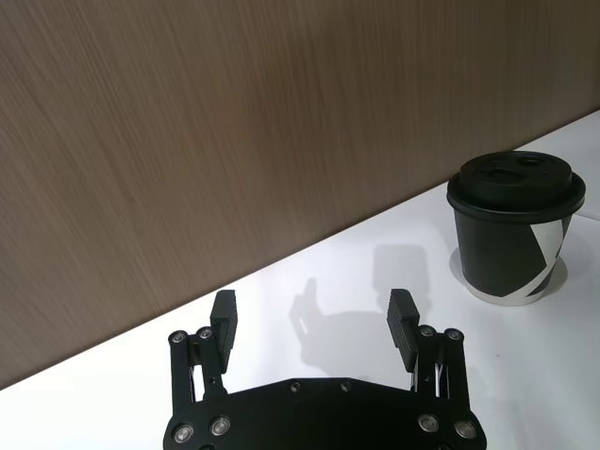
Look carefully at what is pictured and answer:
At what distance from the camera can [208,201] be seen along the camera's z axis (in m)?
0.358

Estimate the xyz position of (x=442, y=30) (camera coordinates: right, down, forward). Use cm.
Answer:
(15.9, -21.6, 40.9)

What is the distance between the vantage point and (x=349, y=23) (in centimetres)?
35.7

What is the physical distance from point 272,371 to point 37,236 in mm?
221

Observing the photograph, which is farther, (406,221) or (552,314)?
(406,221)

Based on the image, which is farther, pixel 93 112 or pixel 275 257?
pixel 275 257

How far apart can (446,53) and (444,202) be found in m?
0.172

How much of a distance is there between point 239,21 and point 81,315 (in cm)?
30.0

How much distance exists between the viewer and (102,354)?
33.8cm

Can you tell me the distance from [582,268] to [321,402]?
295mm

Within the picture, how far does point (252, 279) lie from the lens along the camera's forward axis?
395 mm

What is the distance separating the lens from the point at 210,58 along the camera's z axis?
1.021 ft

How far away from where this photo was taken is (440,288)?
32.4 cm

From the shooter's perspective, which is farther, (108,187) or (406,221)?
(406,221)

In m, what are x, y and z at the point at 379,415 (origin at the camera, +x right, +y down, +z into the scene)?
(0.023, 0.056, 0.108)

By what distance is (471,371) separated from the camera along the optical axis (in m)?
0.249

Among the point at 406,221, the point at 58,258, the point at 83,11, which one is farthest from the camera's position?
the point at 406,221

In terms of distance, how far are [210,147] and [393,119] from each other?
0.213 metres

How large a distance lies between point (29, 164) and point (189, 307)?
186mm

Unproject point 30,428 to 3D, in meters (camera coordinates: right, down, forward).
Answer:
(-0.208, 0.157, 0.283)

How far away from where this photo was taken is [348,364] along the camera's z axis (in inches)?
10.81

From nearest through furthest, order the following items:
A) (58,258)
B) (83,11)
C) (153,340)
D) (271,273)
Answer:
(83,11), (58,258), (153,340), (271,273)

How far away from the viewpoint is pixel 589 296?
0.906 ft
